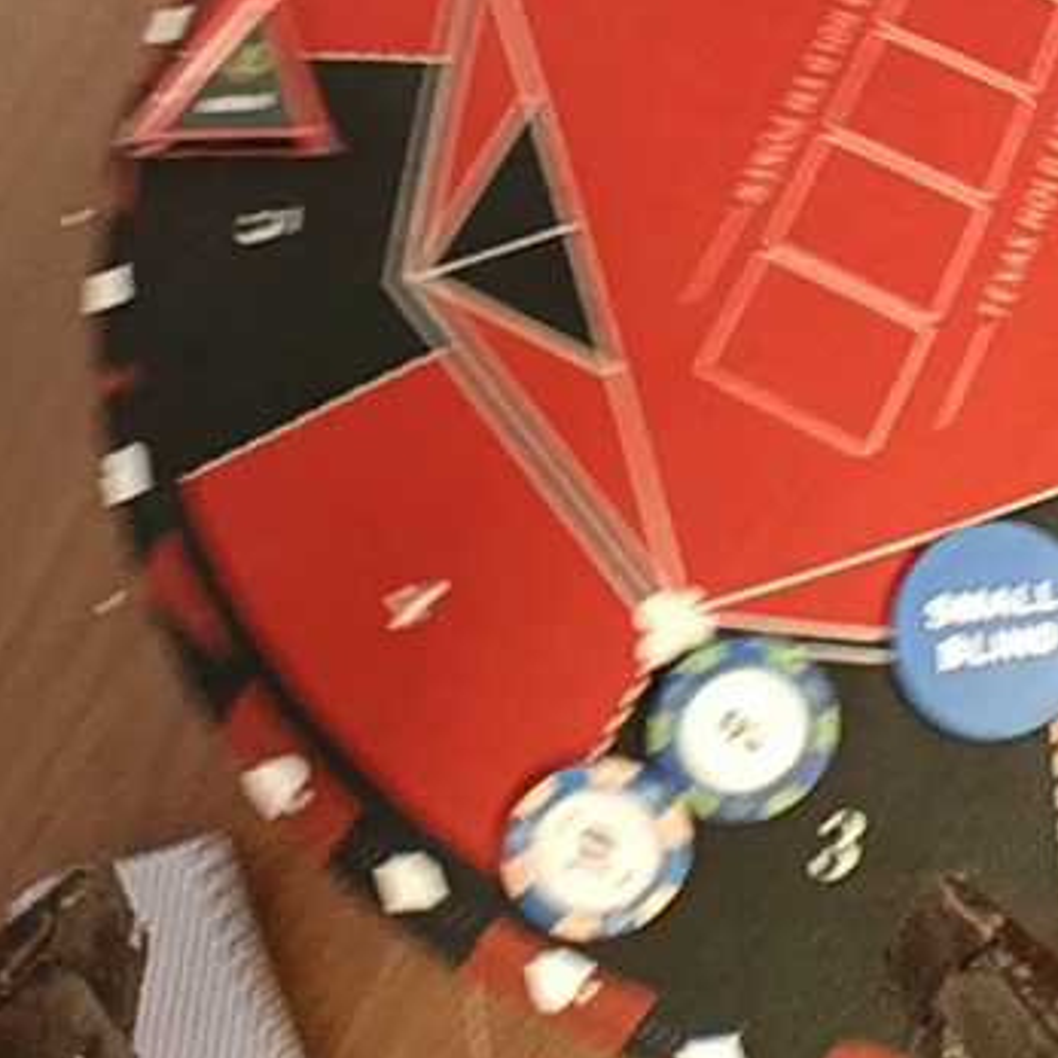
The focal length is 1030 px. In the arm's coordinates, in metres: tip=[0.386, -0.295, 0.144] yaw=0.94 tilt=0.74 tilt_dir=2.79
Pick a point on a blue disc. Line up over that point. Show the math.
Blue disc: at (995, 617)
Spot straight below the gripper: (654, 811)
Offset right in the picture ≈ 0.079 m
Offset up in the picture ≈ 0.040 m
Picture right, in the arm's axes = (cos(yaw), sin(yaw)) = (cos(0.94), sin(0.94)) = (0.590, 0.808)
Picture up, in the arm's axes = (-sin(yaw), cos(yaw)) = (-0.808, 0.590)
Move = offset right × picture right + offset up × picture up = 0.079 × (0.590, 0.808) + 0.040 × (-0.808, 0.590) = (0.014, 0.087) m
Goal = tip + move = (0.386, -0.295) + (0.014, 0.087) = (0.400, -0.208) m
Distance to move = √(0.014² + 0.087²) = 0.088 m
Lined up before moving (within 0.02 m)? 0.088 ≥ 0.02, so no
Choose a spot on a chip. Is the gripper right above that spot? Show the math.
Chip: at (742, 730)
Spot straight below the gripper: (654, 811)
Offset right in the picture ≈ 0.020 m
Offset up in the picture ≈ 0.018 m
Picture right, in the arm's axes = (cos(yaw), sin(yaw)) = (cos(0.94), sin(0.94)) = (0.590, 0.808)
Picture up, in the arm's axes = (-sin(yaw), cos(yaw)) = (-0.808, 0.590)
Move = offset right × picture right + offset up × picture up = 0.020 × (0.590, 0.808) + 0.018 × (-0.808, 0.590) = (-0.003, 0.027) m
Goal = tip + move = (0.386, -0.295) + (-0.003, 0.027) = (0.383, -0.268) m
Distance to move = √((-0.003)² + 0.027²) = 0.027 m
Lined up (within 0.02 m)? 0.027 ≥ 0.02, so no
